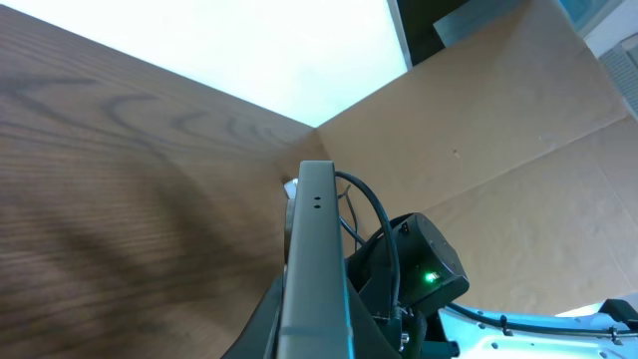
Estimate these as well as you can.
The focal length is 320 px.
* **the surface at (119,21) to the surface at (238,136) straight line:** 10.8 inches
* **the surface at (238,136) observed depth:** 24.9 inches
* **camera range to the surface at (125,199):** 13.2 inches
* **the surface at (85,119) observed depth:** 13.4 inches
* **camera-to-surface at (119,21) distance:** 15.7 inches
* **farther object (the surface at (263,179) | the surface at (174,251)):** The surface at (263,179)
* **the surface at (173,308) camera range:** 12.9 inches
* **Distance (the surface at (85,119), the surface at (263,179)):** 13.1 inches
